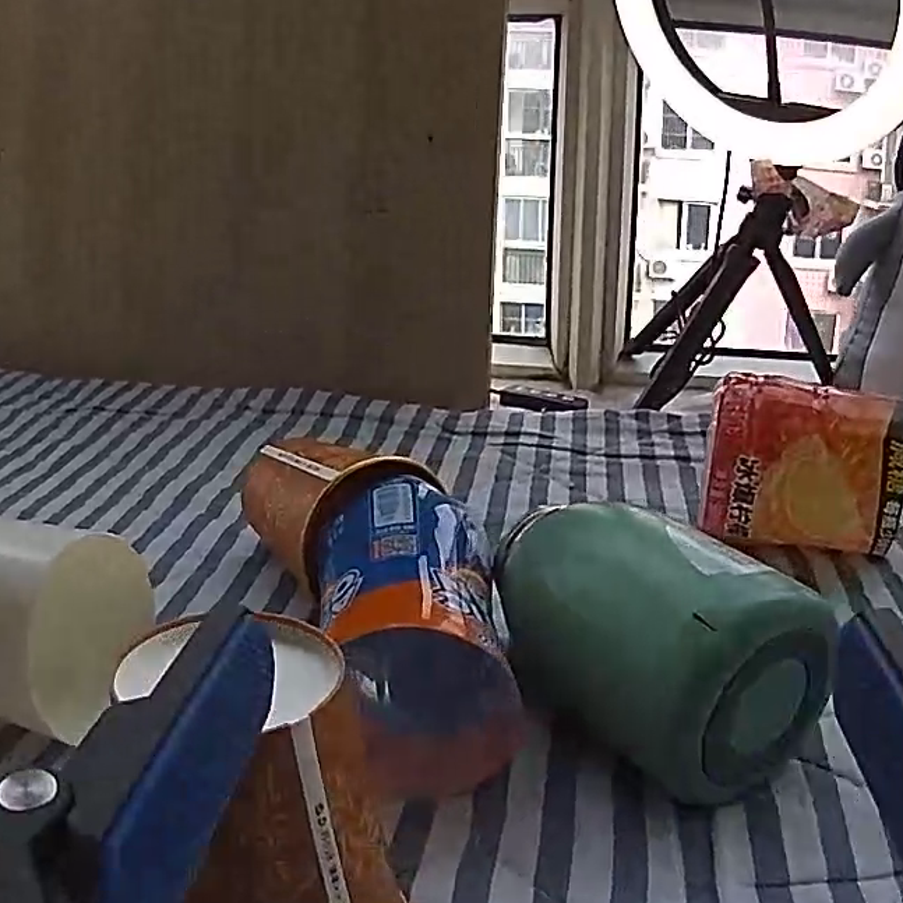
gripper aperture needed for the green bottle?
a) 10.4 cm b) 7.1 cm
b)
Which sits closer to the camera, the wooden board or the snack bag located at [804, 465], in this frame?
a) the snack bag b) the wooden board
a)
